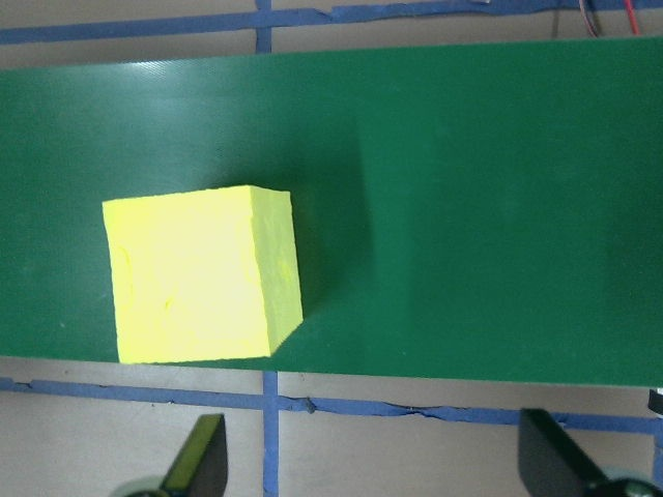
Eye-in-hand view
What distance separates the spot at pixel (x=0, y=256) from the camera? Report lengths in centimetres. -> 25.3 cm
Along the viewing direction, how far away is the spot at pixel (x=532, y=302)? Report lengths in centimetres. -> 21.6 cm
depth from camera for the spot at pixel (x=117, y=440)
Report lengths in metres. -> 0.338 m
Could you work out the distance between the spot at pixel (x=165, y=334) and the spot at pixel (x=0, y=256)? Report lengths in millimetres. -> 145 mm
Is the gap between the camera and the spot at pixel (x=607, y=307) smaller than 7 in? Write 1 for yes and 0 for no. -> 0
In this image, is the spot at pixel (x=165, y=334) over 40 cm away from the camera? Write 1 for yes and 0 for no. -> 0
